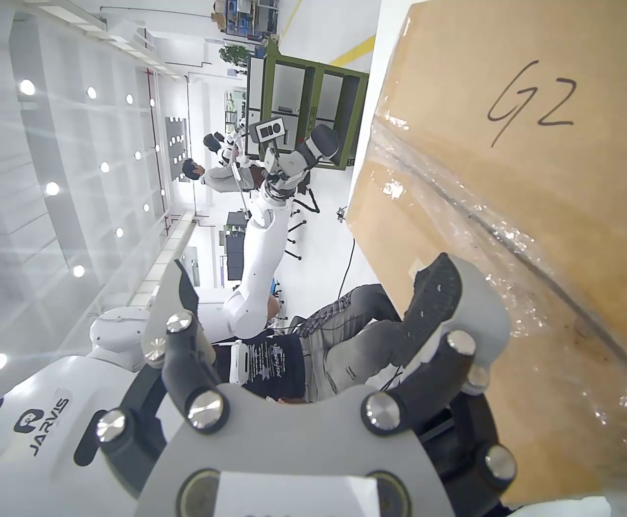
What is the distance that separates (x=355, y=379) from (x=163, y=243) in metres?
6.929

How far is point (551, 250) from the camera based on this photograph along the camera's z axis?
102 mm

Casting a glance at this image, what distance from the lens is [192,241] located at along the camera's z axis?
247.85 inches

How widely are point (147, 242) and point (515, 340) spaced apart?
24.202 ft

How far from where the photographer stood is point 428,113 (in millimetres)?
176

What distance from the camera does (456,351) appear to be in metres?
0.065

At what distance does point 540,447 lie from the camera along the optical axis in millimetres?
104

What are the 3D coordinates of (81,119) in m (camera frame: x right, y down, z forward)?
(-4.378, -2.579, 4.167)

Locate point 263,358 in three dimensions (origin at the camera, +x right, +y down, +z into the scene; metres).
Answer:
(-0.180, 0.445, 0.961)

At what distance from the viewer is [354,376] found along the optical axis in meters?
0.841

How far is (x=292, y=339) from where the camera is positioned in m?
1.054

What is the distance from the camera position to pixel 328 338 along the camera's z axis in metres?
0.994

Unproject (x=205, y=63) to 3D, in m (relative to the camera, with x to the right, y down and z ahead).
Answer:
(-2.376, -4.425, 5.223)

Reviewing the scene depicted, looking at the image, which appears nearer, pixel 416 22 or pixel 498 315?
pixel 498 315

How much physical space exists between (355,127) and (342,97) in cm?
25.5

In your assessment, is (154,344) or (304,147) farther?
(304,147)

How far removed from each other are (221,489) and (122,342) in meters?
0.543

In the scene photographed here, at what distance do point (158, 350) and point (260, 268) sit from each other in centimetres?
52.0

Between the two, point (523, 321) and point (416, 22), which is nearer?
point (523, 321)

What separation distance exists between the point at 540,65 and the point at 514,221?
0.079 m

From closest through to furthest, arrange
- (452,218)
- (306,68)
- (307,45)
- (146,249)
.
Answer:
(452,218)
(306,68)
(307,45)
(146,249)

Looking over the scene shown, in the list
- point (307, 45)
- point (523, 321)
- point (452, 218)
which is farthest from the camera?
point (307, 45)

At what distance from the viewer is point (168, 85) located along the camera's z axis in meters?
5.446
